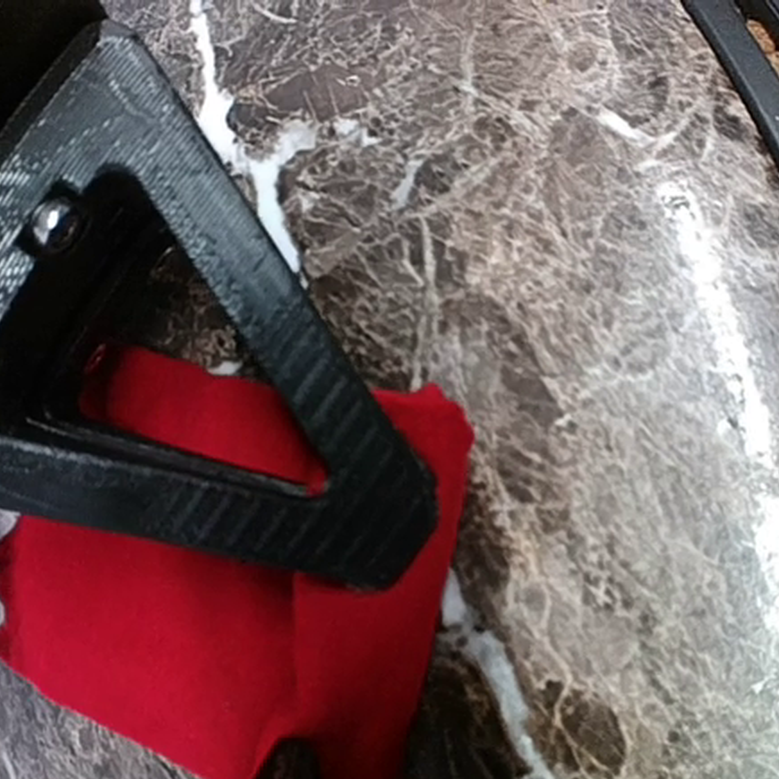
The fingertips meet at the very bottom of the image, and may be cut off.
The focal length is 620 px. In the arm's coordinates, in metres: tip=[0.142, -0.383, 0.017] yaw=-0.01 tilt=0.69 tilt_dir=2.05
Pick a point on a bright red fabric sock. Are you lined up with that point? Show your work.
Bright red fabric sock: at (210, 658)
Where the gripper would land if lowered vertically: (369, 752)
Error right in the image ≈ -0.035 m
Error up in the image ≈ 0.013 m
Image right, in the arm's axes = (cos(yaw), sin(yaw)) = (cos(-0.01), sin(-0.01)) = (1.000, -0.010)
Image up, in the arm's axes = (-sin(yaw), cos(yaw)) = (0.010, 1.000)
Move = error right · image right + error up · image up = -0.035 · (1.000, -0.010) + 0.013 · (0.010, 1.000) = (-0.035, 0.013) m
Goal = tip + move = (0.142, -0.383) + (-0.035, 0.013) = (0.107, -0.370) m
Distance to move = √((-0.035)² + 0.013²) = 0.037 m
Lined up (within 0.02 m)? 0.037 ≥ 0.02, so no
